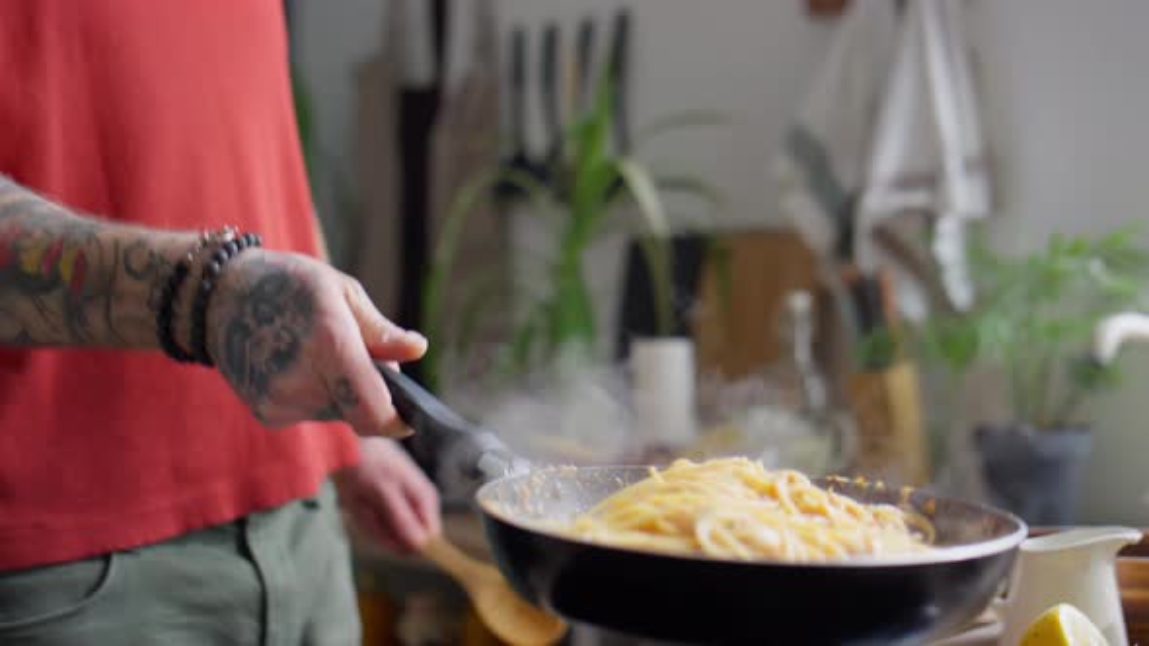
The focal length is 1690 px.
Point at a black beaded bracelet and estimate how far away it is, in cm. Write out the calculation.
Position in the image: (209, 288)
Edges: (195, 360), (236, 236)
Size in pixels = √((236 - 195)² + (360 - 236)²) = 131 px
Real size ≈ 7.2 cm
Distance from the camera = focal length · real size / size in pixels = 1690 · 7.2 / 131 = 92.9 cm
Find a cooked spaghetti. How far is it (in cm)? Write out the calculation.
Position in the image: (750, 516)
Edges: (579, 516), (929, 528)
Size in pixels = √((929 - 579)² + (528 - 516)²) = 350 px
Real size ≈ 18.5 cm
Distance from the camera = focal length · real size / size in pixels = 1690 · 18.5 / 350 = 89.3 cm
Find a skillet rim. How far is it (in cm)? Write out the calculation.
Position in the image: (768, 563)
Edges: (476, 501), (1017, 543)
Size in pixels = √((1017 - 476)² + (543 - 501)²) = 543 px
Real size ≈ 26.0 cm
Distance from the camera = focal length · real size / size in pixels = 1690 · 26.0 / 543 = 80.9 cm
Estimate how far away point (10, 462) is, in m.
1.08
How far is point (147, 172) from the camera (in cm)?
112.8
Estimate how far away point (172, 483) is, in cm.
114.2
